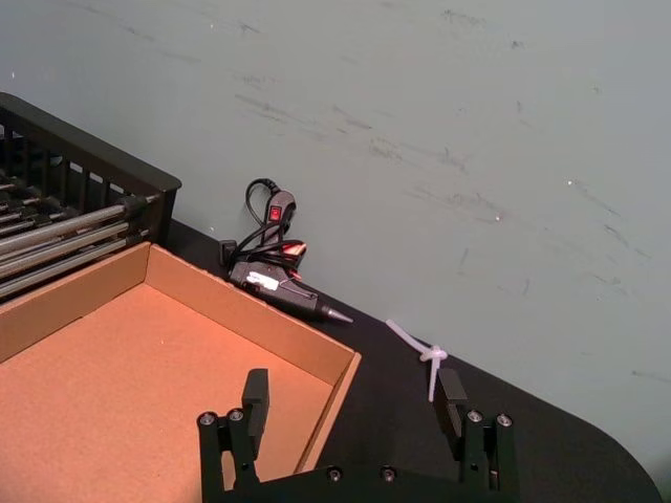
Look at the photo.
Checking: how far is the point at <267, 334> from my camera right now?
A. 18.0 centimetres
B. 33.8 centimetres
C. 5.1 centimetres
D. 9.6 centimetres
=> B
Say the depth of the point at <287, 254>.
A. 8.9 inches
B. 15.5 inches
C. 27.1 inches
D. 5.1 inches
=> B
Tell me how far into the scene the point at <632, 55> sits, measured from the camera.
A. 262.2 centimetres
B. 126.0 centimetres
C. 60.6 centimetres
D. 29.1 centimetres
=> D
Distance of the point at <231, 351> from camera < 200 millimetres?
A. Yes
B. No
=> B
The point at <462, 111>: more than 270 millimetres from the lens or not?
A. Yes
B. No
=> A
